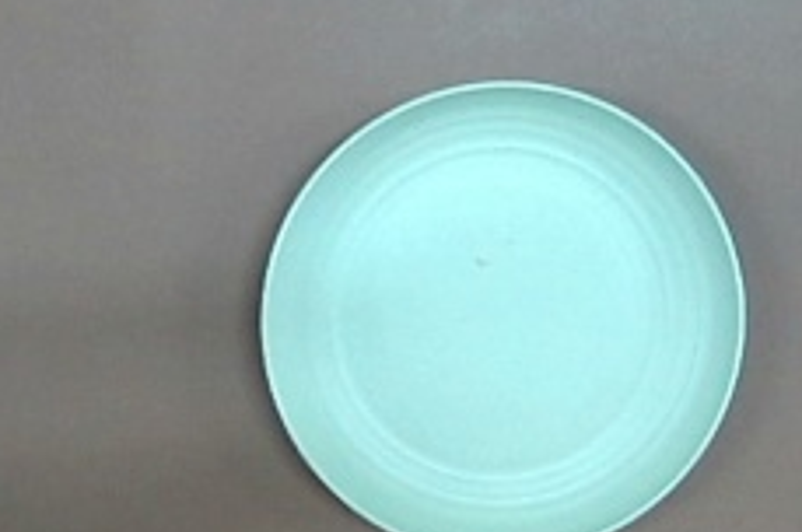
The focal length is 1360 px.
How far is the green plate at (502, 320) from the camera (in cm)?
63.2
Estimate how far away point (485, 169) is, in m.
0.64
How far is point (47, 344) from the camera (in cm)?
64.9
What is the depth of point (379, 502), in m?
0.64
